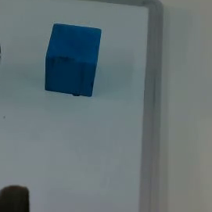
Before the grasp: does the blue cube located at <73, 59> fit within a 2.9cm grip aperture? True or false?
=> false
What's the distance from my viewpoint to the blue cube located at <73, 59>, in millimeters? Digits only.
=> 455
